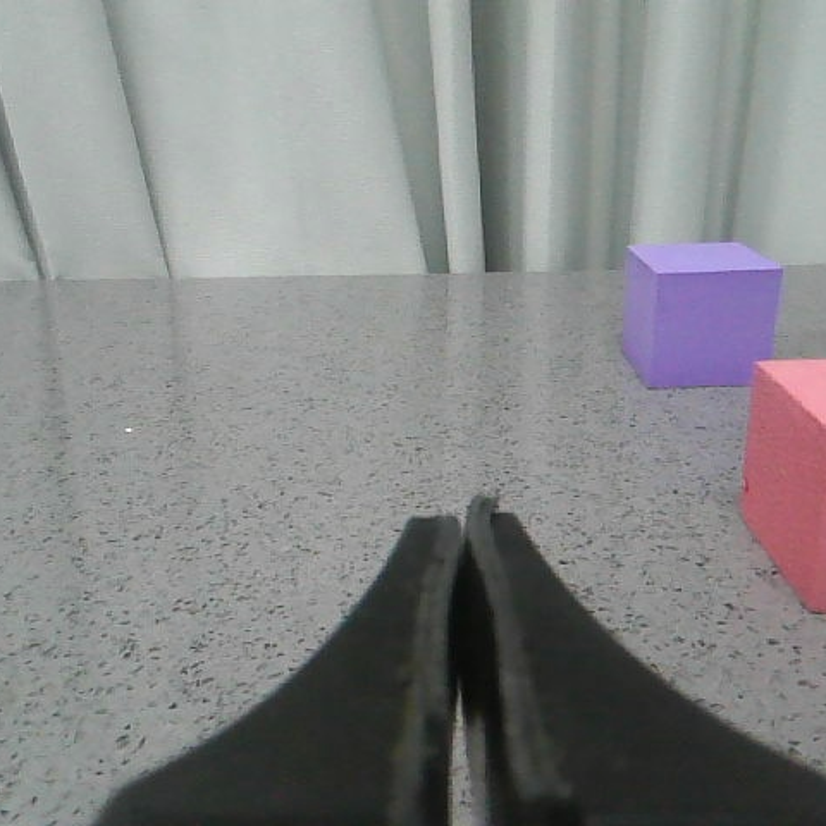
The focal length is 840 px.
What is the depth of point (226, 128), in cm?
61.6
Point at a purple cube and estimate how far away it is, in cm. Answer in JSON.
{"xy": [701, 314], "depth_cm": 40.5}
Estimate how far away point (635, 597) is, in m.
0.263
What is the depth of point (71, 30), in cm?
57.1
